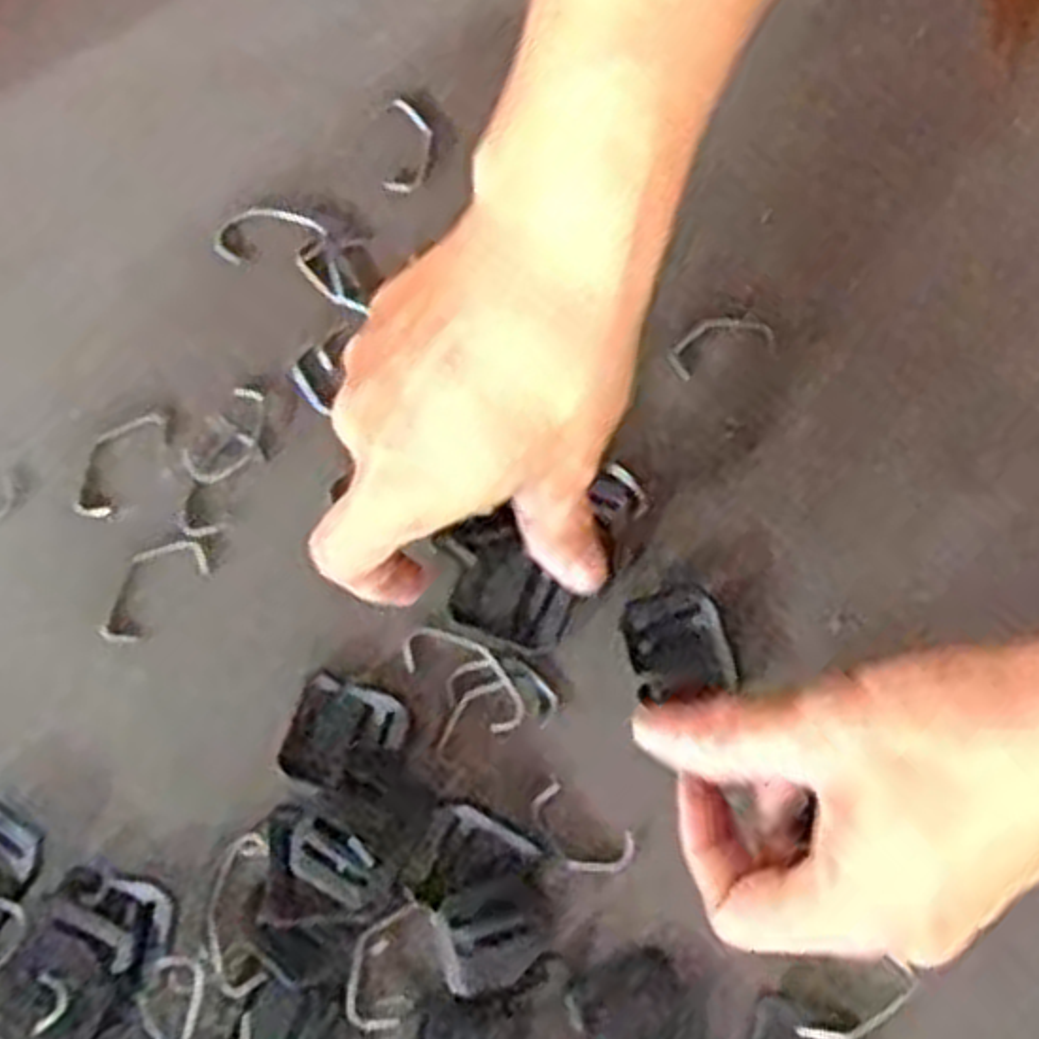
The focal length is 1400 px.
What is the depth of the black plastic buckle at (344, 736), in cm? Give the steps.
Edge pixels: (366, 682), (326, 788)
Actual size ≈ 3.3 cm
Apparent size = sqrt((366 - 326)^2 + (788 - 682)^2) = 113 px
Depth = focal length * actual size / apparent size = 1400 * 3.3 / 113 = 40.9 cm
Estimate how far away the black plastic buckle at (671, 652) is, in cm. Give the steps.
Edge pixels: (662, 587), (692, 699)
Actual size ≈ 3.4 cm
Apparent size = sqrt((692 - 662)^2 + (699 - 587)^2) = 116 px
Depth = focal length * actual size / apparent size = 1400 * 3.4 / 116 = 41.0 cm
